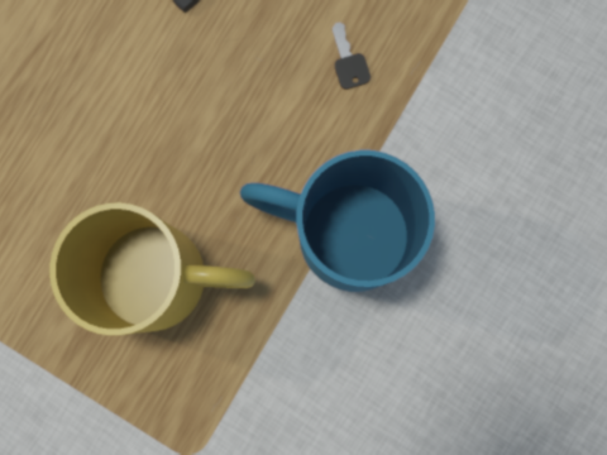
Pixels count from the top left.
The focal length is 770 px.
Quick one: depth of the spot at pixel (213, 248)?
Approximately 499 mm.
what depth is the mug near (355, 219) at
Approximately 496 mm.
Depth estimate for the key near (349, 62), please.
Approximately 508 mm.
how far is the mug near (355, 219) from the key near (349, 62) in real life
Approximately 104 mm.
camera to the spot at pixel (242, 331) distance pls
Approximately 493 mm.
